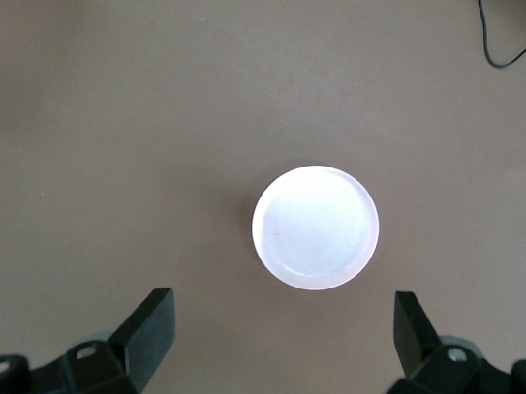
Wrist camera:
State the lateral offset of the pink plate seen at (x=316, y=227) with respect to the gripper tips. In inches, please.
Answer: Looks like 0.8 in right.
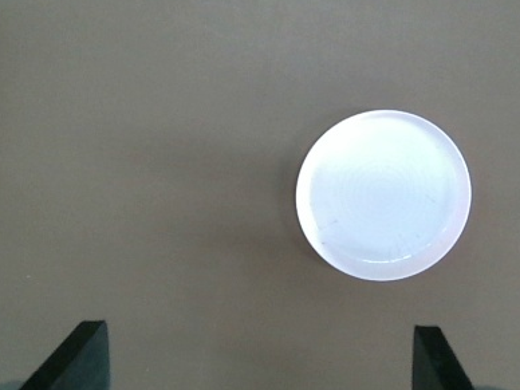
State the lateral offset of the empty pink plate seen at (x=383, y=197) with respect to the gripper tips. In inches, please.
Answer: Looks like 4.2 in right.
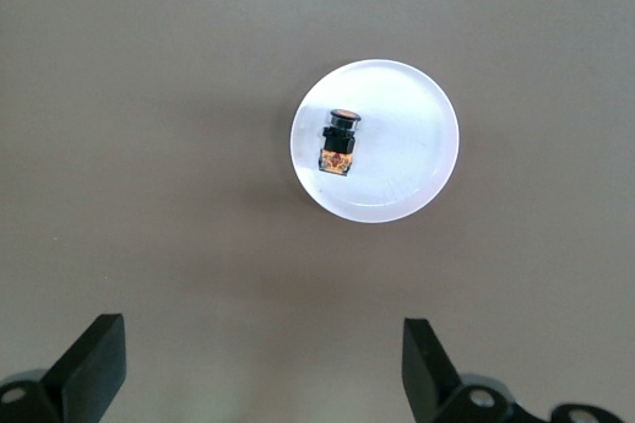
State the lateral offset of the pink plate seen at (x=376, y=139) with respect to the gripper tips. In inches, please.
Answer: Looks like 4.0 in right.
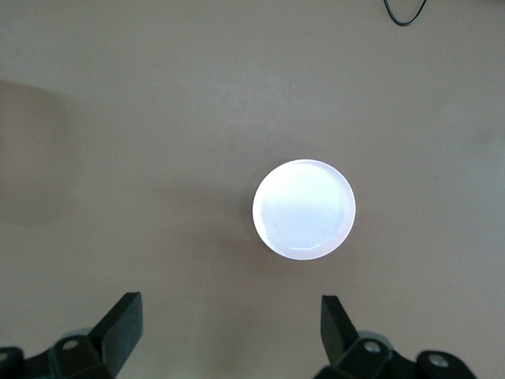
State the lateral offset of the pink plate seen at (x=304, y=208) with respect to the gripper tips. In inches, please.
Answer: Looks like 4.2 in right.
